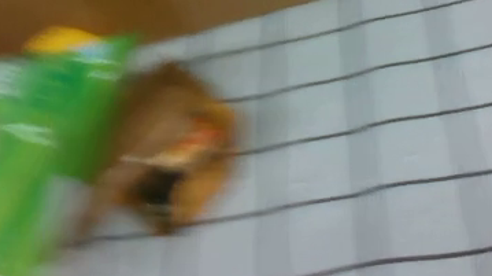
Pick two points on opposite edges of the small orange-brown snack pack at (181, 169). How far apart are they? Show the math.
Real size ≈ 6.2 cm
Edges: (114, 145), (224, 185)
Size in the image = √((224 − 114)² + (185 − 145)²) = 117 px
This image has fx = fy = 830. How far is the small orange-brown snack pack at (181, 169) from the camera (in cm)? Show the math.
Depth = focal length × real size / size in the image = 830 × 6.2 / 117 = 44.0 cm
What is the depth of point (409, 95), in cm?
42.4
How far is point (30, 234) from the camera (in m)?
0.36
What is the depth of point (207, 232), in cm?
40.4
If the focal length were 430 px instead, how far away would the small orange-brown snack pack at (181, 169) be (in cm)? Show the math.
Depth = focal length × real size / size in the image = 430 × 6.2 / 117 = 22.8 cm
